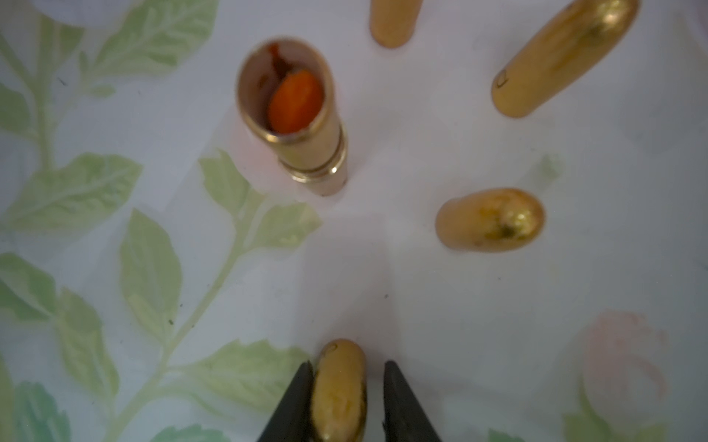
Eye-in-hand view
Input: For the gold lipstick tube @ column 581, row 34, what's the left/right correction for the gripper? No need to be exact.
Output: Roughly 6 cm to the right for the gold lipstick tube @ column 581, row 34.
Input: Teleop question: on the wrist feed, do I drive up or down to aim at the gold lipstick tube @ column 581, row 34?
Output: Nudge it up.
